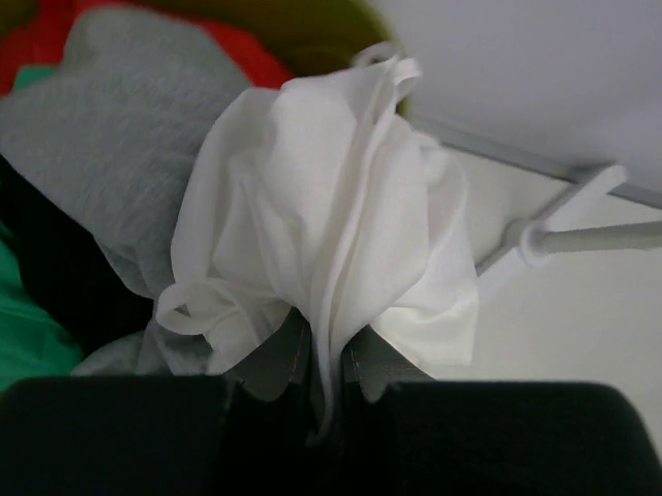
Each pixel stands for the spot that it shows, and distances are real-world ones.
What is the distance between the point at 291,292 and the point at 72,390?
85 mm

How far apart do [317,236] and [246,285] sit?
0.03 metres

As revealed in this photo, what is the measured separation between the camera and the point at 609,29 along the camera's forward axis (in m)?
0.30

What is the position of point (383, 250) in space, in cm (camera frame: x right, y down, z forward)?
(1.4, -0.1, 11.3)

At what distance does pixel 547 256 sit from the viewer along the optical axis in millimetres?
486

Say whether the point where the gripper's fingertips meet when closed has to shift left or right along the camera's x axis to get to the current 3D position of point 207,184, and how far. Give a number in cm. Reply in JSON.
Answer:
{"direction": "left", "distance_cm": 4.5}

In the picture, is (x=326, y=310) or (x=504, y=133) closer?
(x=326, y=310)

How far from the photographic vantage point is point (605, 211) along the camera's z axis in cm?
56.8

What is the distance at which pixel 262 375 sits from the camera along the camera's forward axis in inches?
3.00

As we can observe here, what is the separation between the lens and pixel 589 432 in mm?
31

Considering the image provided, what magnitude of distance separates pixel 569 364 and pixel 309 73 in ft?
1.57

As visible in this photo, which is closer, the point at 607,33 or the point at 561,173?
the point at 607,33

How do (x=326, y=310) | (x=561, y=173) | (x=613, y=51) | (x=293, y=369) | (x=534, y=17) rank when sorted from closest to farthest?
(x=293, y=369)
(x=326, y=310)
(x=534, y=17)
(x=613, y=51)
(x=561, y=173)

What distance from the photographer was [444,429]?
0.03m

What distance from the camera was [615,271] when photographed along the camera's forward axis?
56.5 cm

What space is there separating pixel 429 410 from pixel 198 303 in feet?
0.43

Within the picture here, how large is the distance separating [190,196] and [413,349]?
0.10 meters

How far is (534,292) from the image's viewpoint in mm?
512

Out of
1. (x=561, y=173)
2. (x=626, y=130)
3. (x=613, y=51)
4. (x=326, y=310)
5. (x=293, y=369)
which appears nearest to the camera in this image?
(x=293, y=369)

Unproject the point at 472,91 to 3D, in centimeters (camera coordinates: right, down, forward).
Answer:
(14.0, -16.4, 40.7)

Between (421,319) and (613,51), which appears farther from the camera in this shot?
(613,51)

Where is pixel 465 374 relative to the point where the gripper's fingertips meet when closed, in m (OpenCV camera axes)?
(0.156, 0.123, 0.322)

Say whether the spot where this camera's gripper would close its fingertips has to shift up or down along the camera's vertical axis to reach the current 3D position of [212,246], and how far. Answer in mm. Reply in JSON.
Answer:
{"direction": "up", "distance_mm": 20}

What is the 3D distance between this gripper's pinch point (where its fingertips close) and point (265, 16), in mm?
238

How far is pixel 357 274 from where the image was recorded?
0.362 feet

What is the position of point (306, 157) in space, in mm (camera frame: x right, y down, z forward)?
(-8, -28, 119)
